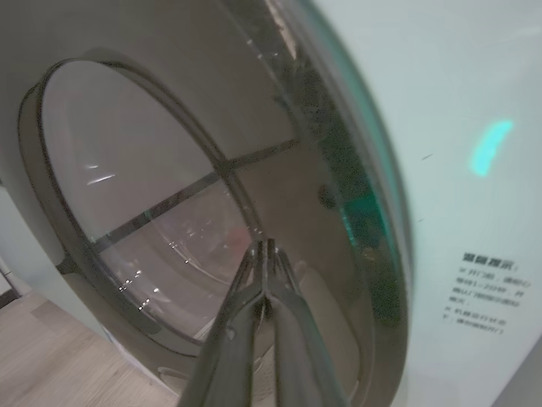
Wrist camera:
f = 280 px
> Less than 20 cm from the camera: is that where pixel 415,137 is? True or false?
true
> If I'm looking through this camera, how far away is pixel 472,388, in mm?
I'd say 149 mm.
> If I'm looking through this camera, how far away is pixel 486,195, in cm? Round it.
It's about 11 cm away.
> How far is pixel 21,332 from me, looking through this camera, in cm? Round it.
Around 78 cm.
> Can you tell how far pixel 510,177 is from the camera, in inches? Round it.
That's 4 in.
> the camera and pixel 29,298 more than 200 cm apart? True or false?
false
